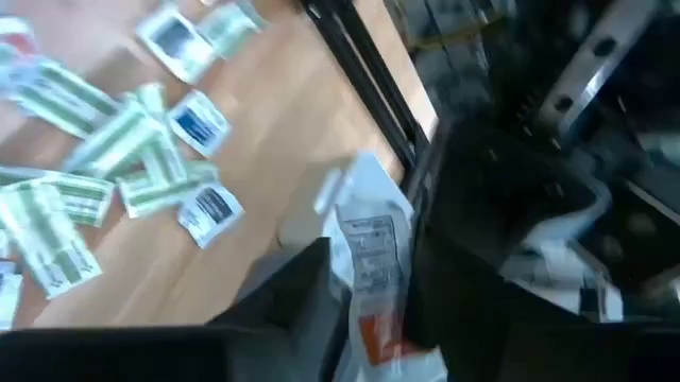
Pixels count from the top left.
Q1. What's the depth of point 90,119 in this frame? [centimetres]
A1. 25.6 cm.

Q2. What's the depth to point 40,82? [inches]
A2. 9.2 in.

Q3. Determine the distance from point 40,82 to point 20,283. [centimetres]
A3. 13.7 cm.

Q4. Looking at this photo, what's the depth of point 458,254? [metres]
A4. 0.090 m.

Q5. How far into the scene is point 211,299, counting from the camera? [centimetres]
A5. 33.2 cm.

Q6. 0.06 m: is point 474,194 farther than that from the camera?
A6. Yes.

